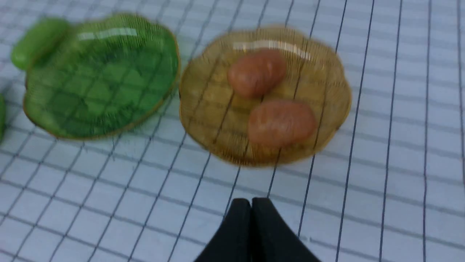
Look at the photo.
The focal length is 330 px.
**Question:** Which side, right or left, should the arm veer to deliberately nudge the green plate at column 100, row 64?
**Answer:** left

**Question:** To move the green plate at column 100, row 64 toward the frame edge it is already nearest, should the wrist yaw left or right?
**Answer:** right

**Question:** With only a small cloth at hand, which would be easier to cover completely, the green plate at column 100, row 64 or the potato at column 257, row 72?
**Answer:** the potato

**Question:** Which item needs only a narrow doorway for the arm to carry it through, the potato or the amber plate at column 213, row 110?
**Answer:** the potato

